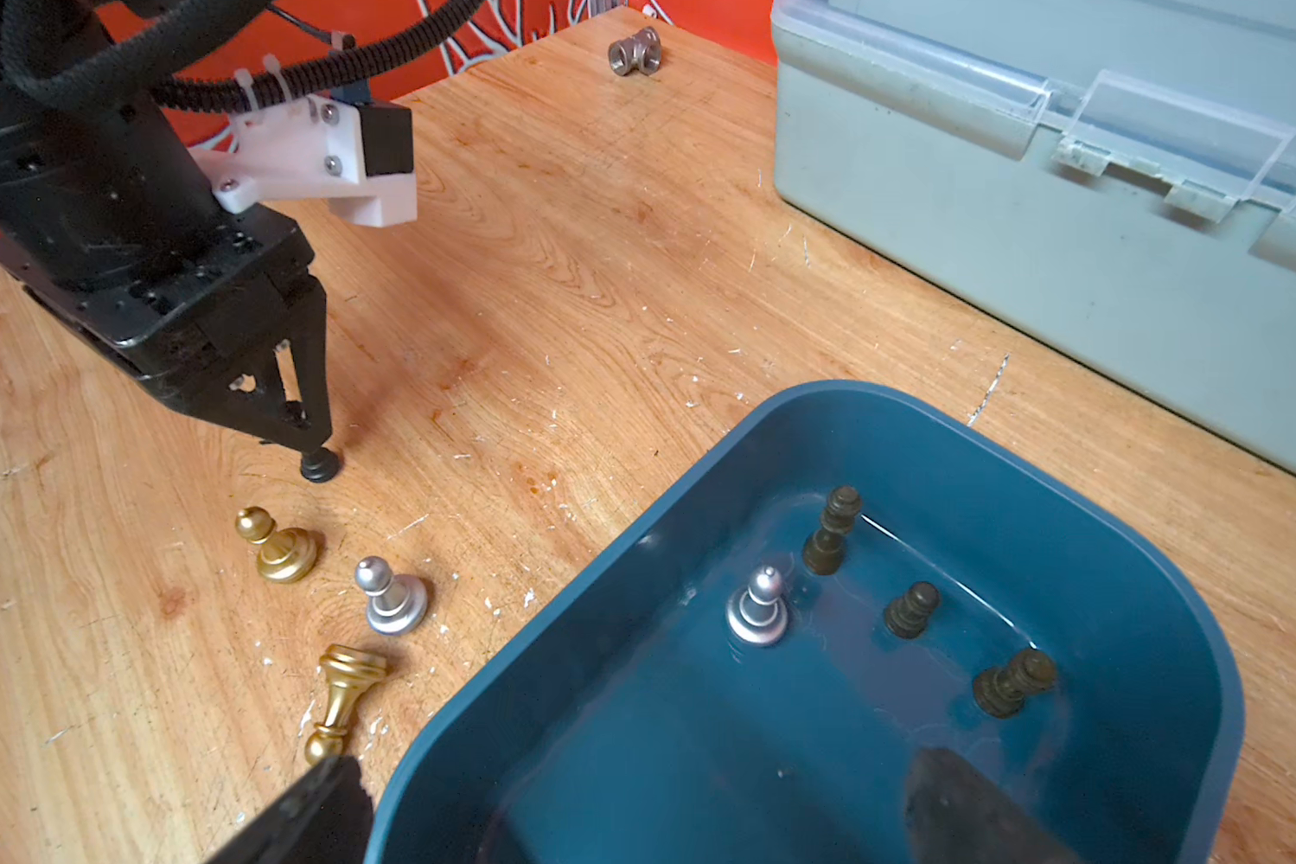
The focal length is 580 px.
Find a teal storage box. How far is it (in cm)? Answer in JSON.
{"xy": [632, 557], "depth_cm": 20.3}
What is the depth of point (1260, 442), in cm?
27.9
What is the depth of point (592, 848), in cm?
20.3
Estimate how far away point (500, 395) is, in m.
0.330
